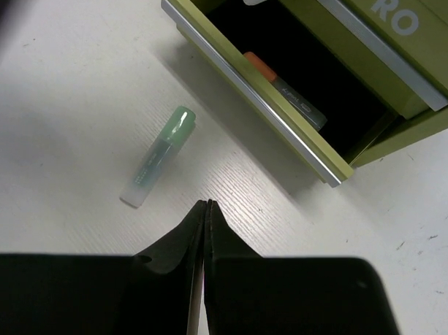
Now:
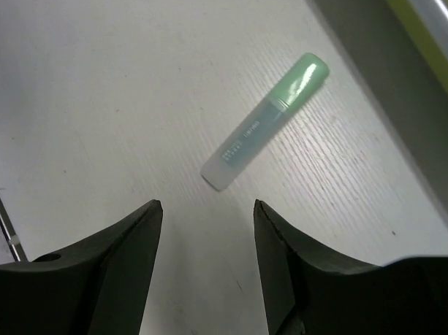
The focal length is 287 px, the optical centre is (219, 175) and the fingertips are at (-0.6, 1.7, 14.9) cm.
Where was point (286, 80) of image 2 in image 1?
[169, 124]
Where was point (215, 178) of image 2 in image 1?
[132, 198]
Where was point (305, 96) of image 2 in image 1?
[183, 133]
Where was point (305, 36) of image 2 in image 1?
[176, 96]
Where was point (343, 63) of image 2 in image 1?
[203, 110]
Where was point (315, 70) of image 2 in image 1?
[186, 116]
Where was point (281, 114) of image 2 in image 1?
[170, 147]
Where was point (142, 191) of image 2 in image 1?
[73, 223]
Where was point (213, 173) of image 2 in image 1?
[130, 194]
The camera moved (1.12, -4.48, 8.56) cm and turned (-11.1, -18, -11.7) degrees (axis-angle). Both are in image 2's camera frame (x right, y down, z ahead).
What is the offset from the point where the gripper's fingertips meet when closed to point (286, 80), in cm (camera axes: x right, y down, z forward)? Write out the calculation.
In image 1: (169, 124)
Lens distortion: small
Without the rotation = (169, 124) rotated by (11.1, 18, 11.7) degrees = (277, 63)
Shift in y = 63 − 80 = -17 px
Pixels from centre = 63 − 175 = -112 px
Depth = (focal length × move down − pixels from centre × move ahead) / shift = (287 × (-4.48) − (-112) × 8.56) / (-17) = (-1285.76 − (-958.72)) / (-17) = -327.04 / (-17) = 19.2 cm
Right of the camera = (x − centre x) × depth / focal length = (286 − 219) × 19.2 / 287 = 4.5 cm
Down from the camera = (y − centre y) × depth / focal length = (80 − 175) × 19.2 / 287 = -6.4 cm
Offset = (right, down, depth) − fingertips = (4.5, -6.4, 19.2) − (-0.6, 1.7, 14.9) = (5.1, -8.1, 4.3) cm
Between the fingers? no
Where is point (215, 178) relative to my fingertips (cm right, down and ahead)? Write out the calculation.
In image 1: (132, 198)
Lens distortion: small
Without the rotation = (132, 198) rotated by (11.1, 18, 11.7) degrees = (227, 134)
Shift in y = 134 − 178 = -44 px
Pixels from centre = 134 − 175 = -41 px
Depth = (focal length × move down − pixels from centre × move ahead) / shift = (287 × (-4.48) − (-41) × 8.56) / (-44) = (-1285.76 − (-350.96)) / (-44) = -934.8 / (-44) = 21.2 cm
Right of the camera = (x − centre x) × depth / focal length = (215 − 219) × 21.2 / 287 = -0.3 cm
Down from the camera = (y − centre y) × depth / focal length = (178 − 175) × 21.2 / 287 = 0.2 cm
Offset = (right, down, depth) − fingertips = (-0.3, 0.2, 21.2) − (-0.6, 1.7, 14.9) = (0.3, -1.5, 6.3) cm
Between the fingers? no
